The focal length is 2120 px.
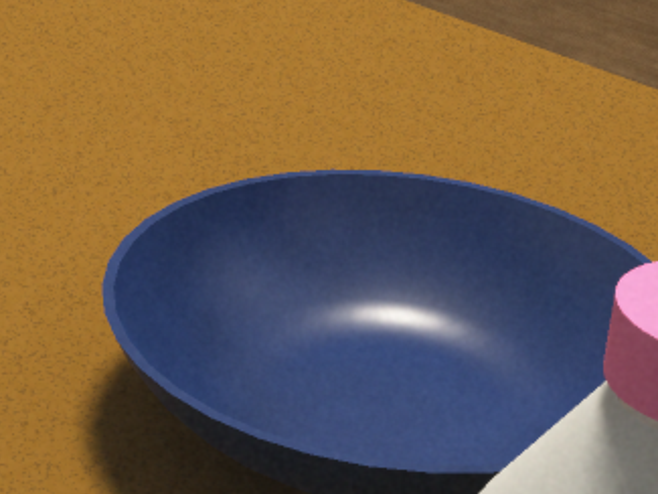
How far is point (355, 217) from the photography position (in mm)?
609

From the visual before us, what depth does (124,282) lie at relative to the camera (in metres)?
0.549

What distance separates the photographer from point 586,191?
69.6cm

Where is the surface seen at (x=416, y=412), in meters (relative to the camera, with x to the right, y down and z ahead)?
(0.023, 0.043, 0.561)

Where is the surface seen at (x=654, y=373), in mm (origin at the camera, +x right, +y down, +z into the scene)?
(47, 18, 314)

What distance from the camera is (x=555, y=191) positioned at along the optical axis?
694 mm

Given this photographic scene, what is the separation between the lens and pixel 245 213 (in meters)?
0.597

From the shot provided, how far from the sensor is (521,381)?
22.80 inches

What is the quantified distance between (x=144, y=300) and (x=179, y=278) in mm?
21

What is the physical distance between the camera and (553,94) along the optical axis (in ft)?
2.507

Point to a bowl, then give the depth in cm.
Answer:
[367, 326], 59.7 cm

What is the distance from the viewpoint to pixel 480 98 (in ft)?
2.479

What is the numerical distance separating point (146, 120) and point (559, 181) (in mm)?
139
